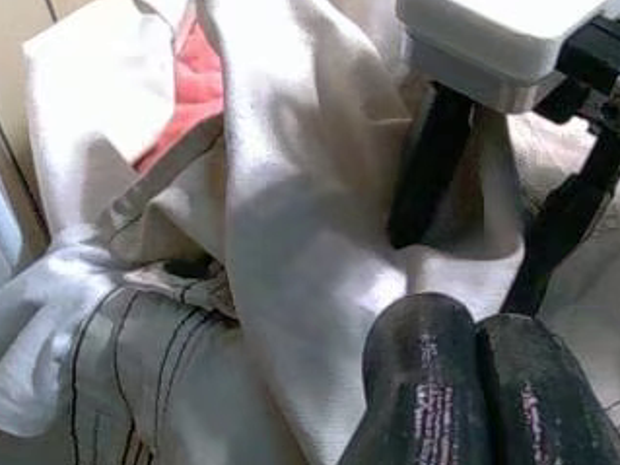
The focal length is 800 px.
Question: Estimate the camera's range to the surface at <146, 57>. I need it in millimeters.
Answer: 437 mm.

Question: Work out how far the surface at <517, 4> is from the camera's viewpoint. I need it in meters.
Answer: 0.195 m.

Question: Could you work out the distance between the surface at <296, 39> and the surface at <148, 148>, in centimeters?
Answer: 12.1 cm.

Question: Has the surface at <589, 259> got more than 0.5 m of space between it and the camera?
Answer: No.

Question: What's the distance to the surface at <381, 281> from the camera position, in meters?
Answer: 0.267 m.

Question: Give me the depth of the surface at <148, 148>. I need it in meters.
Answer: 0.399 m.

